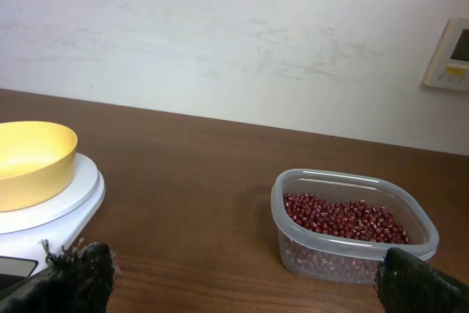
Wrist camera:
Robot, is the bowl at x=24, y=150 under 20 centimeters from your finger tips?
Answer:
No.
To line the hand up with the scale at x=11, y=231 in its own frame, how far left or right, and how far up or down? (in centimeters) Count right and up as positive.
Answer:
[-22.1, -10.0]
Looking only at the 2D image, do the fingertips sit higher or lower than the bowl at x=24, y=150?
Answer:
Lower.
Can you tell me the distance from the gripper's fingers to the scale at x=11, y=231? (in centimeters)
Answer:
27.7
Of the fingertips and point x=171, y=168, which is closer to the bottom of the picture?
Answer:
The fingertips.
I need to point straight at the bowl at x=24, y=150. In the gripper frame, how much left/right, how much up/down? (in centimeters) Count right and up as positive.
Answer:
[-26.5, -5.9]
